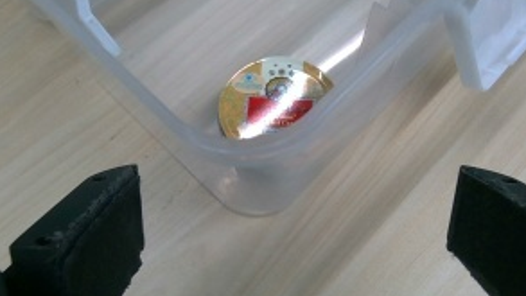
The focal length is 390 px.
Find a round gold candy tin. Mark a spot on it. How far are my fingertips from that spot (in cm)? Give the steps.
Where the fingertips would meet: at (295, 187), depth ≈ 11.4 cm
Round gold candy tin: at (271, 94), depth ≈ 22.3 cm
Forward = object depth − fingertip depth = 22.3 − 11.4 = 10.9 cm
Right of the fingertips ≈ -0.4 cm
Down from the fingertips ≈ -4.6 cm
Total distance = √(forward² + right² + down²) = √(10.9² + (-0.4)² + (-4.6)²) = 11.8 cm
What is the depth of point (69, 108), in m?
0.255
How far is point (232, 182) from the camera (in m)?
0.232
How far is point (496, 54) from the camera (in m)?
0.193
